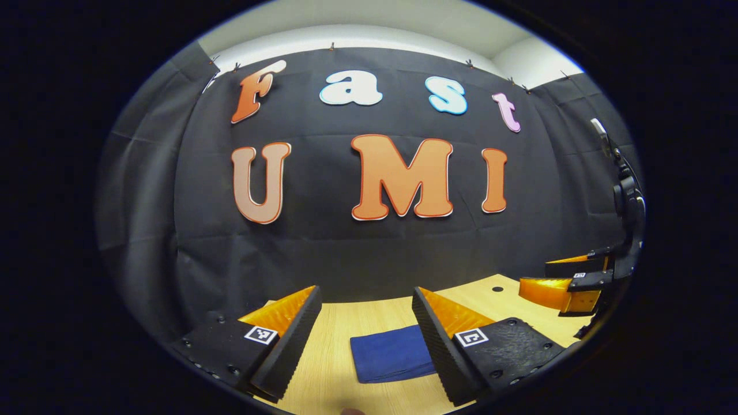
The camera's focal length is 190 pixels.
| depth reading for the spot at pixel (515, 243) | 0.73 m |
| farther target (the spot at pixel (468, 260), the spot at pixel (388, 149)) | The spot at pixel (468, 260) |
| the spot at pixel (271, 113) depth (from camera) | 0.54 m |
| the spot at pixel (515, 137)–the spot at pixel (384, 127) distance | 0.74 m |
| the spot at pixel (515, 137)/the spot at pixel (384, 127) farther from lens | The spot at pixel (515, 137) |
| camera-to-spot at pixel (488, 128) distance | 0.64 m |
